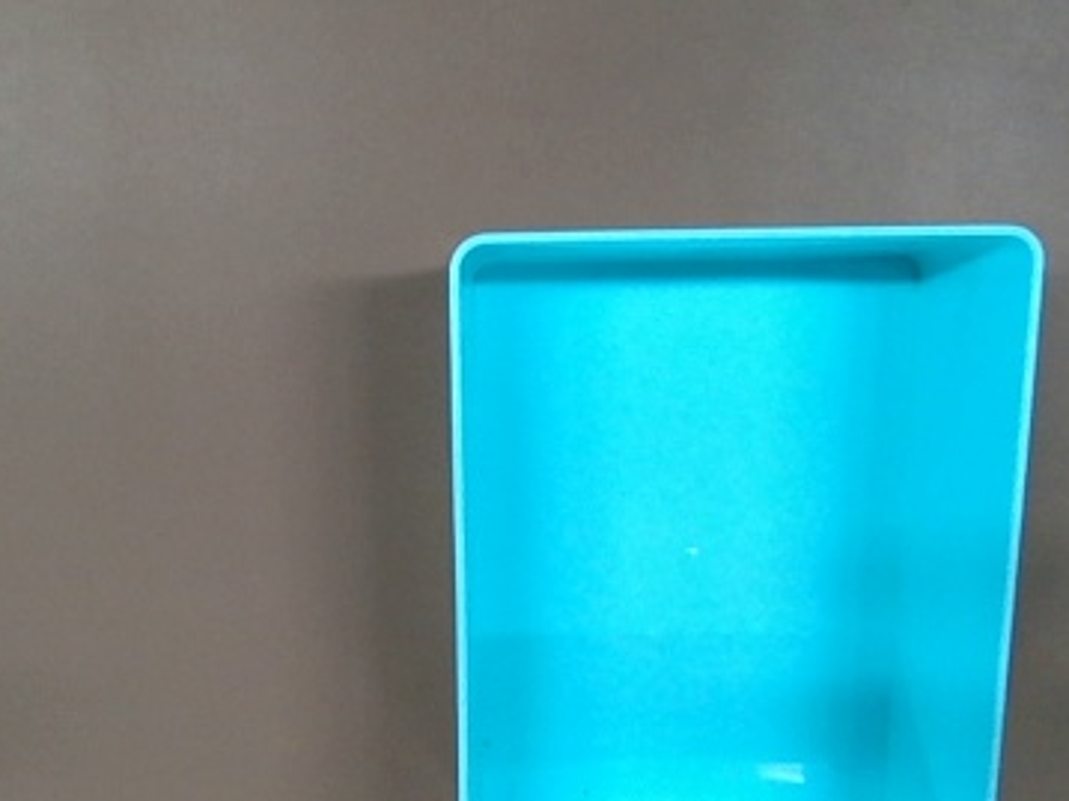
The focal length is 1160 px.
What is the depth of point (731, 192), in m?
0.552
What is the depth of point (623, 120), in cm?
54.6
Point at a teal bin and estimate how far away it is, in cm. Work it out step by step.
Pixel: (742, 445)
Endpoints: (460, 590), (1014, 583)
Apparent span = √((1014 - 460)² + (590 - 583)²) = 554 px
Physical span ≈ 26.0 cm
Depth = focal length · physical span / apparent span = 1160 · 26.0 / 554 = 54.4 cm
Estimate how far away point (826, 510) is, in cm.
58.8
